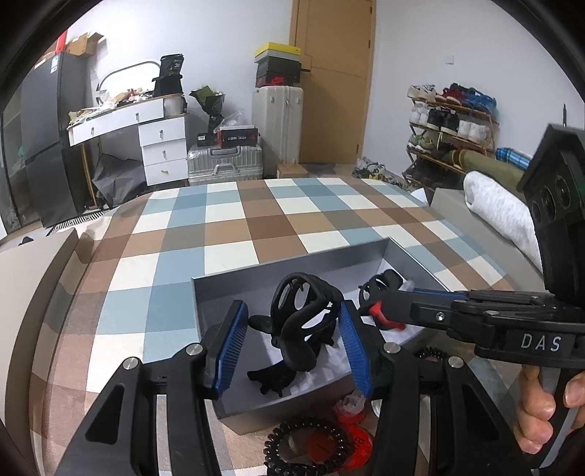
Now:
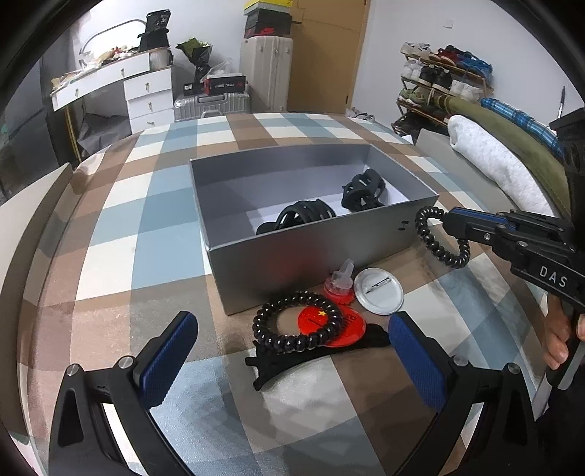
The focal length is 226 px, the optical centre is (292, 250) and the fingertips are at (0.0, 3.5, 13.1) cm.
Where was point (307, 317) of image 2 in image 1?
[316, 442]
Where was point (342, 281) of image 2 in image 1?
[353, 406]
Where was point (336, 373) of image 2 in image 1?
out of view
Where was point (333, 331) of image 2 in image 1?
[339, 461]
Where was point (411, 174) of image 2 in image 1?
[428, 265]
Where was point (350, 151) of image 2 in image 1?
[366, 247]
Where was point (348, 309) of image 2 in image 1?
[358, 429]
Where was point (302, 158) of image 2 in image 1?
[315, 263]
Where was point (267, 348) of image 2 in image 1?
[278, 472]
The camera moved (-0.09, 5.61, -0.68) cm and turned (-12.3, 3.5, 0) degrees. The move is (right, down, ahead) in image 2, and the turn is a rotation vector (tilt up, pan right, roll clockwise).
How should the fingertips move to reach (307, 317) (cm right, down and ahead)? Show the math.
Same point in image 1: (316, 442)
Lens distortion: too large to triangulate
Depth by eye: about 13.9 cm
Right of the camera: about 0.9 cm
Down from the camera: about 4.3 cm
From the fingertips = (right, down, depth) - fingertips = (0.9, 4.3, 13.9) - (0.0, 3.5, 13.1) = (0.9, 0.8, 0.8) cm
Would the fingertips close on that exact spot? maybe
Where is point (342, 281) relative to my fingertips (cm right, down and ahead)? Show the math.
Same point in image 1: (353, 406)
Lens distortion: too large to triangulate
Depth by eye: about 15.1 cm
Right of the camera = (x - centre x) * depth / focal length = (342 - 292) * 15.1 / 226 = 3.3 cm
Down from the camera = (y - centre y) * depth / focal length = (281 - 250) * 15.1 / 226 = 2.1 cm
From the fingertips = (right, down, depth) - fingertips = (3.3, 2.1, 15.1) - (0.0, 3.5, 13.1) = (3.3, -1.4, 2.0) cm
Would the fingertips close on that exact spot? no
